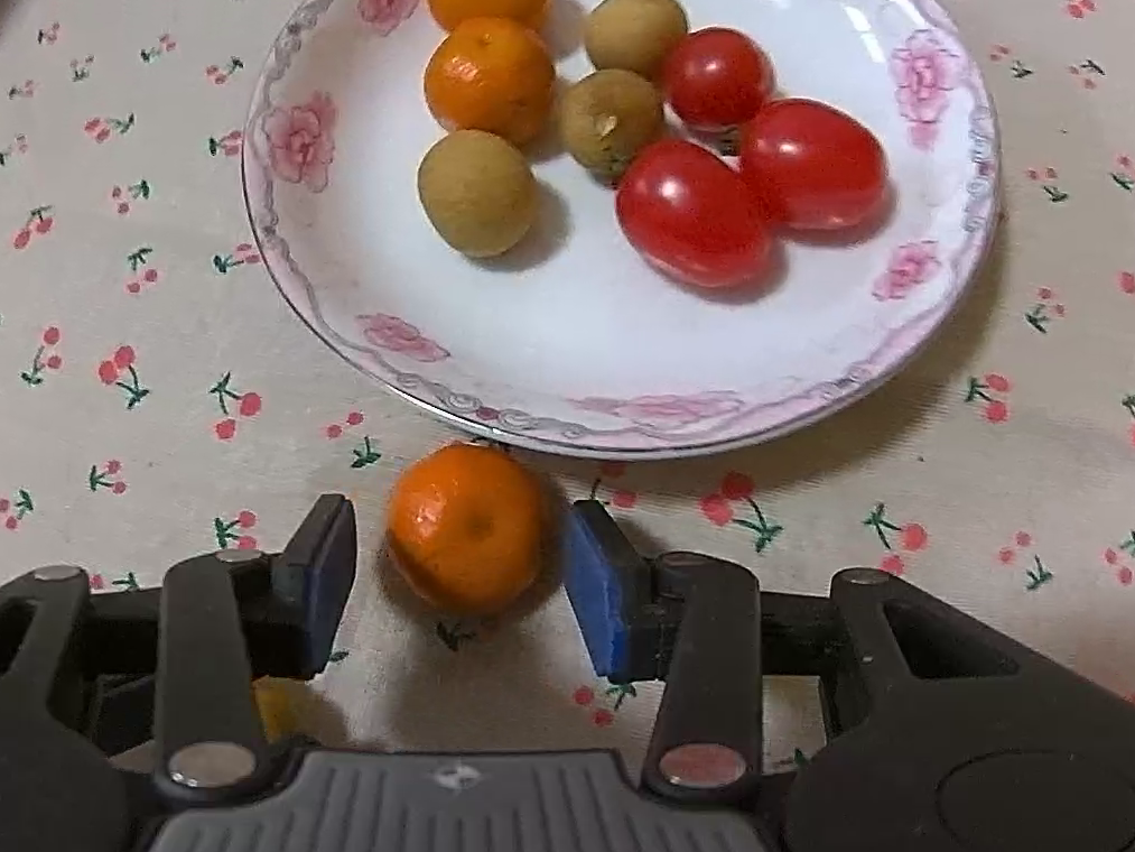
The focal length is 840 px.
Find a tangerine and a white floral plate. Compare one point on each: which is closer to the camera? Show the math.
Tangerine: at (463, 518), depth ≈ 15.9 cm
White floral plate: at (563, 346), depth ≈ 18.9 cm
Compare the depths: 15.9 < 18.9
Closer to the camera: tangerine
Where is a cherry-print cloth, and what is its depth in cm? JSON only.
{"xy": [34, 351], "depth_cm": 22.3}
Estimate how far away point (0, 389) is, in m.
0.220
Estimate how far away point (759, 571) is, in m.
0.165
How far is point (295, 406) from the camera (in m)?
0.202
